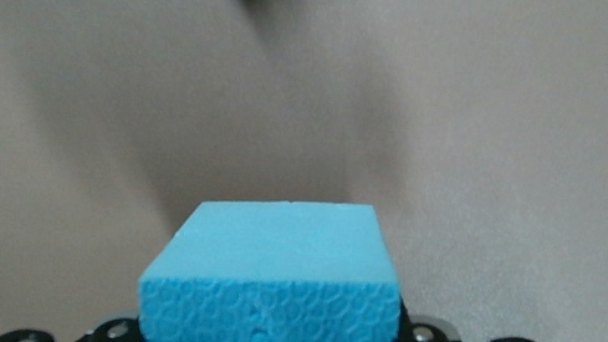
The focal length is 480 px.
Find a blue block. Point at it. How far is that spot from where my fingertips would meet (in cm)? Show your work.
Where the fingertips would meet: pixel (283, 303), depth ≈ 16.4 cm
Blue block: pixel (272, 299), depth ≈ 10.3 cm
Forward = object depth - fingertip depth = 10.3 - 16.4 = -6.1 cm
Right of the fingertips ≈ 0.2 cm
Down from the fingertips ≈ -2.4 cm
Total distance = √(forward² + right² + down²) = √((-6.1)² + 0.2² + (-2.4)²) = 6.6 cm
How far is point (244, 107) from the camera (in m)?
0.188
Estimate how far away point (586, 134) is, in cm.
17.9
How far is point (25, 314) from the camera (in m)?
0.202
